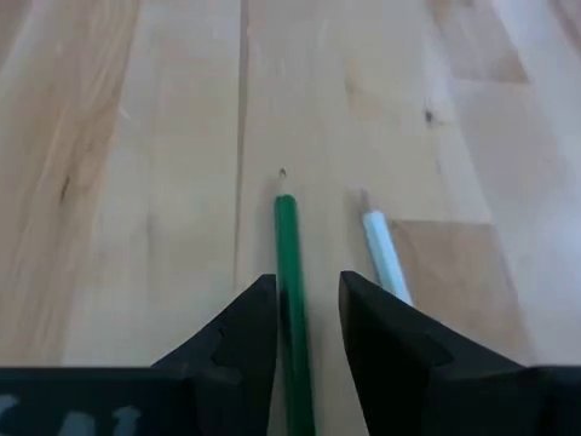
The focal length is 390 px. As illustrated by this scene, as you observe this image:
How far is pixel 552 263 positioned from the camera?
0.138m

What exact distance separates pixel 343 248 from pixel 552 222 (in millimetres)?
82

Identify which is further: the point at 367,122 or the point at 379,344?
the point at 367,122

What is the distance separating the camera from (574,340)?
0.125 metres

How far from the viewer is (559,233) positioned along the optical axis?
145mm

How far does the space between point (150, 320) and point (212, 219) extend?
0.036 metres

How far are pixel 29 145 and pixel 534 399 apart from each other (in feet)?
0.485

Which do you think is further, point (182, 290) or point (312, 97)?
point (312, 97)

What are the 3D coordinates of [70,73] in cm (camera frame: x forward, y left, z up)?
(14.5, 8.4, 5.5)

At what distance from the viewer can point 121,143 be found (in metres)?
0.133

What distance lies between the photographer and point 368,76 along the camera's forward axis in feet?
0.561

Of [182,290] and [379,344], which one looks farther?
[182,290]

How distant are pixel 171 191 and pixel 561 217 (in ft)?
0.463

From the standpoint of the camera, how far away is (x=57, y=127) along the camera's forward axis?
0.132m

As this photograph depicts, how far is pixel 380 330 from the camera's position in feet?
0.248

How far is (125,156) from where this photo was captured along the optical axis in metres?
0.131

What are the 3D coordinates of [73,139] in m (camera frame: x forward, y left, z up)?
(0.130, 0.075, 0.027)

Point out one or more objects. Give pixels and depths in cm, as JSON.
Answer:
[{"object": "green pencil", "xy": [289, 259], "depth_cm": 11.8}, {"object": "pale pencil", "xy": [381, 253], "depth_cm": 12.5}]
